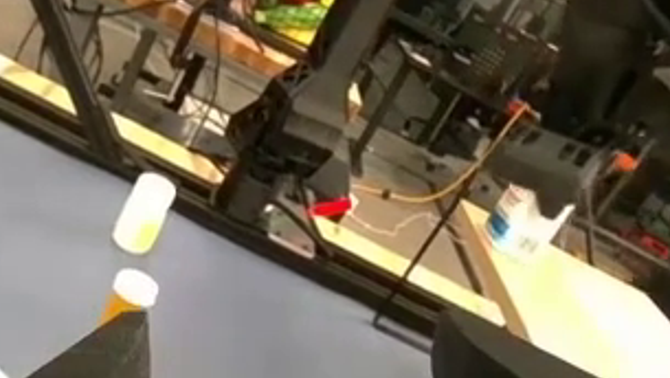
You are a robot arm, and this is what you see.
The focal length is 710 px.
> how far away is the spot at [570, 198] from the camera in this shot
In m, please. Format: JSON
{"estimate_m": 0.420}
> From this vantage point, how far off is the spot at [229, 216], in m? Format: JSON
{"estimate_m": 0.695}
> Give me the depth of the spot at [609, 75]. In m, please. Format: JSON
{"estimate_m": 0.439}
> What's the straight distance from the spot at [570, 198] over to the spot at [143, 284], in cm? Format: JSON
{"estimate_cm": 25.3}
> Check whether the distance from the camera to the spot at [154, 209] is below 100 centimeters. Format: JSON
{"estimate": true}
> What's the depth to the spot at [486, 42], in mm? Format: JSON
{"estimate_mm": 3899}
